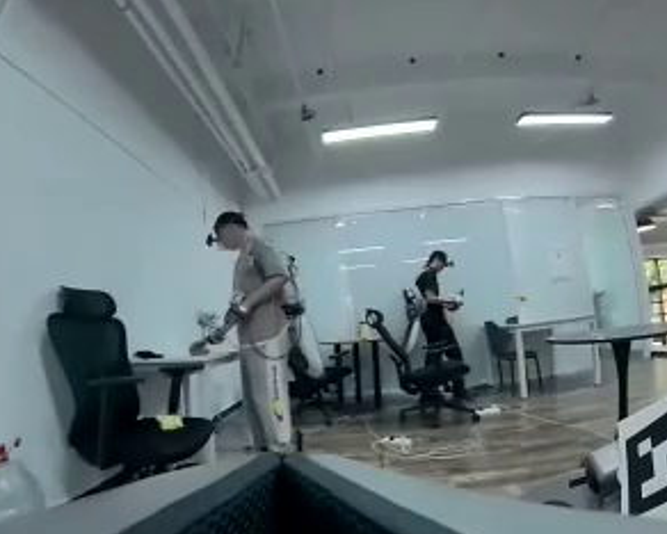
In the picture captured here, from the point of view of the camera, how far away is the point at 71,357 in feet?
3.84

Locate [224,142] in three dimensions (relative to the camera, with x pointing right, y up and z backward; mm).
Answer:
(-982, 1180, -3021)

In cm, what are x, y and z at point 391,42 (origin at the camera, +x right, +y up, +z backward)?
(65.7, 231.7, -327.9)

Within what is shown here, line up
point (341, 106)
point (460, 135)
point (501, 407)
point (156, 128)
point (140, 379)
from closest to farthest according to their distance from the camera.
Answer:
1. point (140, 379)
2. point (156, 128)
3. point (501, 407)
4. point (341, 106)
5. point (460, 135)

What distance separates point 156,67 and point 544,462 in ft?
12.67

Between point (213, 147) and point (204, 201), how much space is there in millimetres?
844

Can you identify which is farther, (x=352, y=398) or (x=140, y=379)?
(x=352, y=398)

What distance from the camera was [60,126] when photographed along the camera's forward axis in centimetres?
134.7

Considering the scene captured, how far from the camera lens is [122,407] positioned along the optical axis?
52.18 inches

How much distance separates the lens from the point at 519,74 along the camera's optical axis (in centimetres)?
355.4

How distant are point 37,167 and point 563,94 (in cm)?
537.9

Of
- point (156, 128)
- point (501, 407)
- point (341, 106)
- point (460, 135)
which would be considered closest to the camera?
point (156, 128)

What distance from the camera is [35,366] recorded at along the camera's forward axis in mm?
1080

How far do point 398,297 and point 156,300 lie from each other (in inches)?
115.37

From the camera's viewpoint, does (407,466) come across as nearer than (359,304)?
Yes

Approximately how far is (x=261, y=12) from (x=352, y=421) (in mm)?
3733

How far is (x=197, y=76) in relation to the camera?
2180 millimetres

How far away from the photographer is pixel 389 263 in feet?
14.30

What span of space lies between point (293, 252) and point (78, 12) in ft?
11.19

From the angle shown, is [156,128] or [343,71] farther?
[343,71]

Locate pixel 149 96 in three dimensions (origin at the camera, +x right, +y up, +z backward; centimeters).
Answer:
(-138.4, 136.3, -230.7)

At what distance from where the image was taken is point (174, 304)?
94.82 inches

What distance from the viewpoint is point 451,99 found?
4098mm
